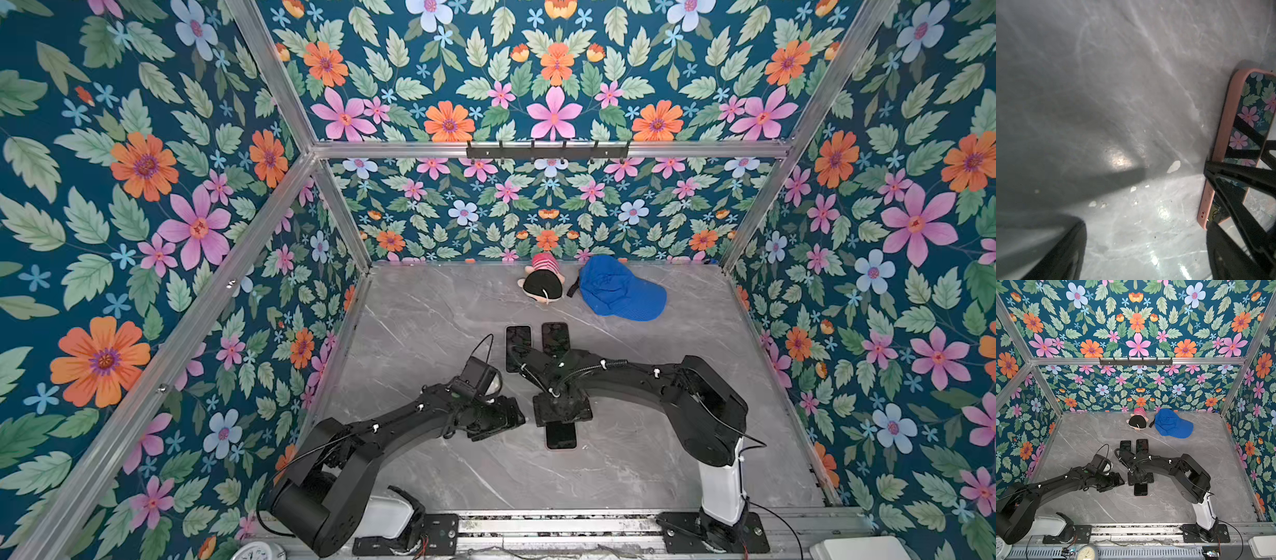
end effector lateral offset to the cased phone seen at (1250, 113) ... Right 9.1 cm.
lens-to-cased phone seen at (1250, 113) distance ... 13.5 cm.
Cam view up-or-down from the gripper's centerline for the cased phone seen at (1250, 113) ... Up.
